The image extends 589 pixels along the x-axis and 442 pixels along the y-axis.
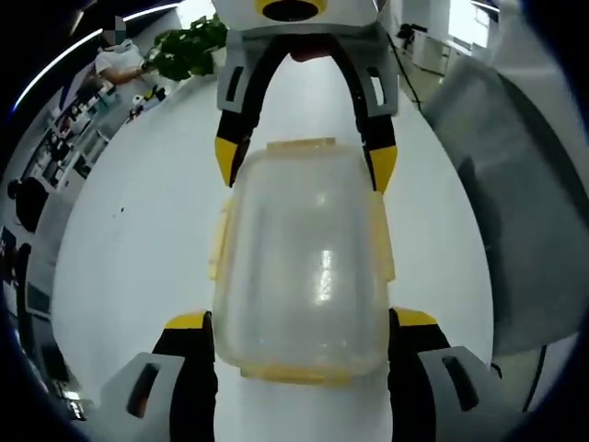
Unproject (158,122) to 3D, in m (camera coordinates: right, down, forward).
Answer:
(-0.430, -0.302, 0.425)

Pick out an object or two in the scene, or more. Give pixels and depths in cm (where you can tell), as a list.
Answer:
- clear plastic food container (304, 267)
- grey chair (515, 203)
- green plant (189, 46)
- white table (138, 249): 22.3 cm

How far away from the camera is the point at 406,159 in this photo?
0.23 meters

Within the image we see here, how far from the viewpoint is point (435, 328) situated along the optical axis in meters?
0.07

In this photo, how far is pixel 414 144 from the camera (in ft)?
0.81

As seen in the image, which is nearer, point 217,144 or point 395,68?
point 395,68

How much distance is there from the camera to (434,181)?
0.691 ft

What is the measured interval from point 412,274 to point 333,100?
32.5cm

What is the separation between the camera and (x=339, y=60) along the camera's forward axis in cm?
9.0

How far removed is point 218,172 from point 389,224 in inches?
9.36

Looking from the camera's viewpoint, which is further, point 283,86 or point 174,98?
point 174,98

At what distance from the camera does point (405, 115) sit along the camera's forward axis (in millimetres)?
281

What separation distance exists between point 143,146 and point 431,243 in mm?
641

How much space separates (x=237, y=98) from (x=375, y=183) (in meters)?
0.12

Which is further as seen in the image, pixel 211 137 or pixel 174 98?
pixel 174 98

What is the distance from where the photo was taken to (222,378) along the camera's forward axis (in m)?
0.14

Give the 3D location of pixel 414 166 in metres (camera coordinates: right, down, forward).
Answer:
(0.157, -0.076, 0.226)

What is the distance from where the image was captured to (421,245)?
0.18 meters
